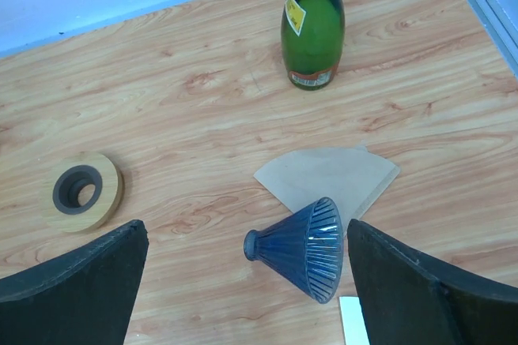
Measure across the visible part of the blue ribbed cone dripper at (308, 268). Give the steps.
True span ≈ 8.4 cm
Edge pixels: (285, 218), (324, 303)
Apparent span = √((324 - 285)² + (303 - 218)²) = 94 px
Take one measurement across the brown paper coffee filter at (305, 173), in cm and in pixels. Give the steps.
True span ≈ 12.9 cm
Edge pixels: (265, 164), (382, 192)
Apparent span = √((382 - 265)² + (192 - 164)²) = 120 px
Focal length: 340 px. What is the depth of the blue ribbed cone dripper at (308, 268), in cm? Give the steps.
Depth = focal length · true span / apparent span = 340 · 8.4 / 94 = 30.4 cm
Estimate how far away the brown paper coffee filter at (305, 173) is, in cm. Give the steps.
Depth = focal length · true span / apparent span = 340 · 12.9 / 120 = 36.5 cm
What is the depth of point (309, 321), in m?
0.33
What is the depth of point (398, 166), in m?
0.37
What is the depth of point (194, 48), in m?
0.47
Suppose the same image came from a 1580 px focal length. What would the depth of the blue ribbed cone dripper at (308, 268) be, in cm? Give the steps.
Depth = focal length · true span / apparent span = 1580 · 8.4 / 94 = 141.2 cm
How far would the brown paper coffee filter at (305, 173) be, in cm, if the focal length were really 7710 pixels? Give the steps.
Depth = focal length · true span / apparent span = 7710 · 12.9 / 120 = 828.8 cm
